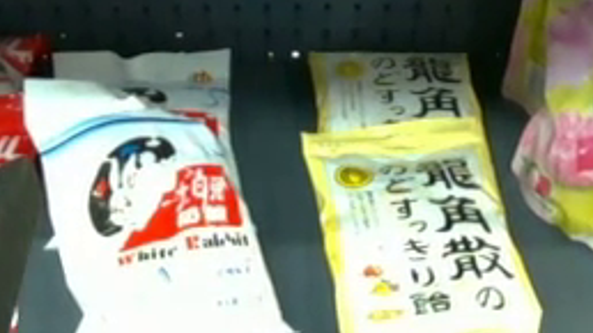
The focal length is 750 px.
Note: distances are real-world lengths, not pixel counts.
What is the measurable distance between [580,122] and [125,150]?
10.85 inches

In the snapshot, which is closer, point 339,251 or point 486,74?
point 339,251

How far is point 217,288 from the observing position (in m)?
0.421

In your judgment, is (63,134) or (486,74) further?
(486,74)

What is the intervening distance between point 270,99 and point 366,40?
93 mm

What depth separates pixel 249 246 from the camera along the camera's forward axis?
44.5 centimetres

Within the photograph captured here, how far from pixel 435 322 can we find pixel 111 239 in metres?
0.194

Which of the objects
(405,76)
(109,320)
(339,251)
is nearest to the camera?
(109,320)

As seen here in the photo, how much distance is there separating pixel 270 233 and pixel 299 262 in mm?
30

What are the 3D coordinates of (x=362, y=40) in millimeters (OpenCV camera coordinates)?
(51, -97, 598)

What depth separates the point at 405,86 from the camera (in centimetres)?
56.2

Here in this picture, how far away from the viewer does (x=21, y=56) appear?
56.6 cm

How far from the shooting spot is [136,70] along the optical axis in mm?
556

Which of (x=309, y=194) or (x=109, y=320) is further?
(x=309, y=194)

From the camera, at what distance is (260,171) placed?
20.44 inches

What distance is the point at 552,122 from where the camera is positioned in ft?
1.573

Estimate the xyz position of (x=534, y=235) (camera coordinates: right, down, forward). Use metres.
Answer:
(0.158, 0.046, 0.501)

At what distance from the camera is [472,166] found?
511 millimetres

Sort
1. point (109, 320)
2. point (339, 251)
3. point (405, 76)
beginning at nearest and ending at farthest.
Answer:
point (109, 320), point (339, 251), point (405, 76)

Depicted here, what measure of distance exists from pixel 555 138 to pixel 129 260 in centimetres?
27.3

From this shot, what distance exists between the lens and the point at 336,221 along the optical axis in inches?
18.74

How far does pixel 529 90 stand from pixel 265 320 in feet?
0.922

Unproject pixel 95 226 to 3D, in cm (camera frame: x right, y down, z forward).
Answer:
(-11.9, 3.6, 44.5)
